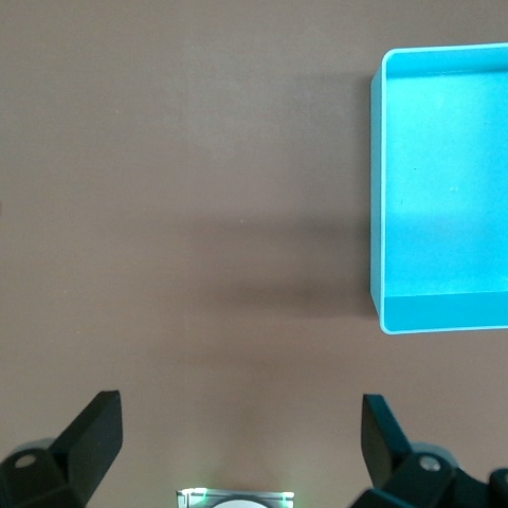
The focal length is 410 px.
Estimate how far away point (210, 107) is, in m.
0.533
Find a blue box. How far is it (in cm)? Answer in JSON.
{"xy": [489, 131], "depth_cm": 53.3}
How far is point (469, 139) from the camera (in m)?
0.535
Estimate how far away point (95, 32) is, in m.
0.513
